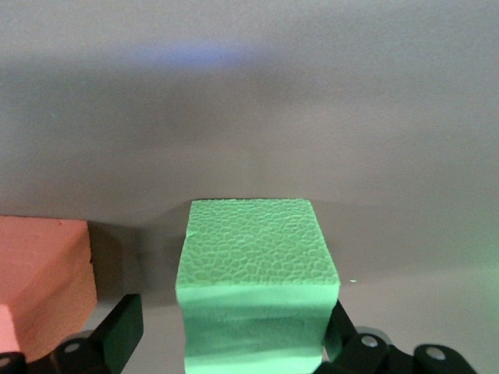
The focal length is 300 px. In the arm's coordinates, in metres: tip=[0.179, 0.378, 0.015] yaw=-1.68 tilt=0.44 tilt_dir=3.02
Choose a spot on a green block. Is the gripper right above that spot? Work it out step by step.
Green block: pixel (257, 287)
Spot straight below the gripper: (231, 298)
Error right in the image: about 0.013 m
Error up in the image: about 0.048 m
Image right, in the arm's axes = (cos(yaw), sin(yaw)) = (cos(-1.68), sin(-1.68)) = (-0.109, -0.994)
Image up, in the arm's axes = (-sin(yaw), cos(yaw)) = (0.994, -0.109)
Move = error right * image right + error up * image up = 0.013 * (-0.109, -0.994) + 0.048 * (0.994, -0.109) = (0.046, -0.018) m
New position = tip + move = (0.179, 0.378) + (0.046, -0.018) = (0.225, 0.360) m
Length of the move = sqrt(0.046^2 + (-0.018)^2) = 0.049 m
Lined up (within 0.02 m)? 0.049 >= 0.02, so no
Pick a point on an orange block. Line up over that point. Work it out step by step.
Orange block: pixel (47, 284)
Spot straight below the gripper: (231, 298)
Error right in the image: about -0.078 m
Error up in the image: about 0.033 m
Image right, in the arm's axes = (cos(yaw), sin(yaw)) = (cos(-1.68), sin(-1.68)) = (-0.109, -0.994)
Image up, in the arm's axes = (-sin(yaw), cos(yaw)) = (0.994, -0.109)
Move = error right * image right + error up * image up = -0.078 * (-0.109, -0.994) + 0.033 * (0.994, -0.109) = (0.041, 0.074) m
New position = tip + move = (0.179, 0.378) + (0.041, 0.074) = (0.220, 0.452) m
Length of the move = sqrt(0.041^2 + 0.074^2) = 0.085 m
Lined up before moving (within 0.02 m)? 0.085 >= 0.02, so no
